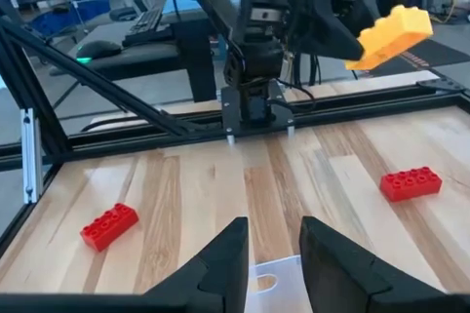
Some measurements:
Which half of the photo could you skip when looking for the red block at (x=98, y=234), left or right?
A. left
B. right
B
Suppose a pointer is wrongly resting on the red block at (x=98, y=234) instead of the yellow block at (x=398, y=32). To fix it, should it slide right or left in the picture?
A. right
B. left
A
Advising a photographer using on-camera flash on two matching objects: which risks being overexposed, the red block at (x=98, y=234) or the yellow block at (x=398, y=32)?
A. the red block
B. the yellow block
B
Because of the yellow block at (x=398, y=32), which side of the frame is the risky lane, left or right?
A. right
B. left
A
